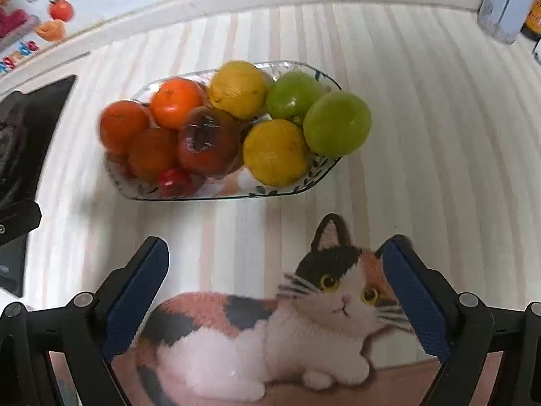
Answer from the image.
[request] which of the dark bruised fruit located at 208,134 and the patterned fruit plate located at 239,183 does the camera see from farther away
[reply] the patterned fruit plate
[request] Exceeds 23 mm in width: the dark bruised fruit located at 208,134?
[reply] yes
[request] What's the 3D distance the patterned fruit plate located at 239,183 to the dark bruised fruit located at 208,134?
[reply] 6.3 cm
